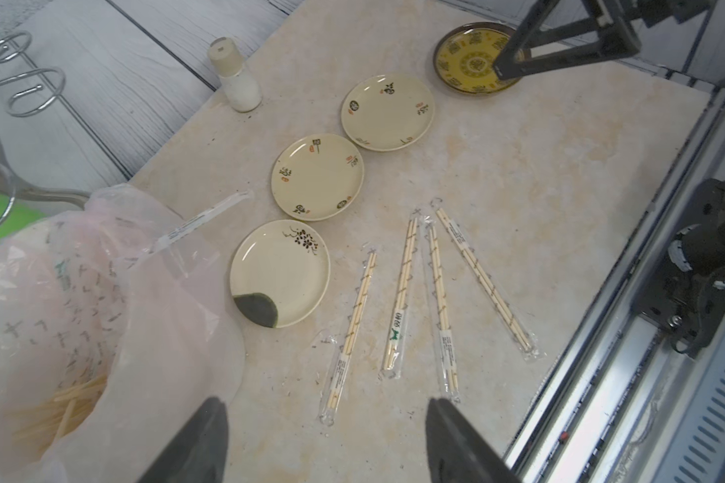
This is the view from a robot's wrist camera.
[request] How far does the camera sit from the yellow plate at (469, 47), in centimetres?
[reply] approximately 57.2 cm
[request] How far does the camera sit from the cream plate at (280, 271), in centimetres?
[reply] approximately 48.2 cm
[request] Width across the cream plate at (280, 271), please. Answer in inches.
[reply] approximately 5.7 in
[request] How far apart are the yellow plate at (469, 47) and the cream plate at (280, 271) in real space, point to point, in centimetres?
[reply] approximately 47.7 cm
